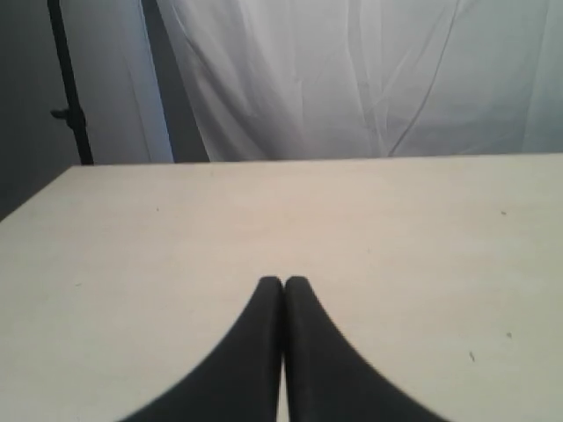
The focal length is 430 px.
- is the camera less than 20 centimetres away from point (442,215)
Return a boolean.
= False
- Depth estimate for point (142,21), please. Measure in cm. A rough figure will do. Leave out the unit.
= 77
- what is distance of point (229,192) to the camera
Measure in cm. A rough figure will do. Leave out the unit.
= 58
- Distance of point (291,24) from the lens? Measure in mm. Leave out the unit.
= 726
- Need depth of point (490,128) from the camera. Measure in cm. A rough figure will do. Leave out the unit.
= 77
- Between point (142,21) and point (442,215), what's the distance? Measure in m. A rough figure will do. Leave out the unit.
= 0.61
